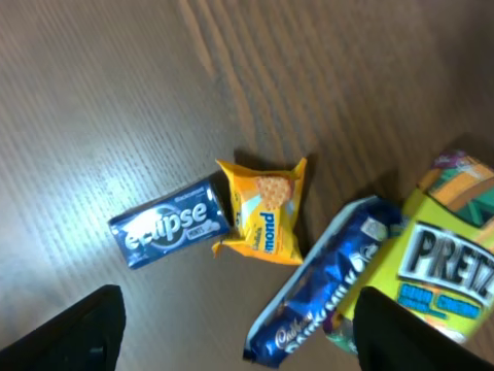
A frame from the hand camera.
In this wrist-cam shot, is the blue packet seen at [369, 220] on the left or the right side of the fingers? Right.
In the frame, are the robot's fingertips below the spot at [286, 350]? No.
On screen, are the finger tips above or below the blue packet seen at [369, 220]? Below.
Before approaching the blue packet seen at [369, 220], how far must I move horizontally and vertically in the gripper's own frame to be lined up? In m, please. Right: 0.087 m and down: 0.042 m.
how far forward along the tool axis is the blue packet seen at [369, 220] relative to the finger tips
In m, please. Approximately 0.113 m.
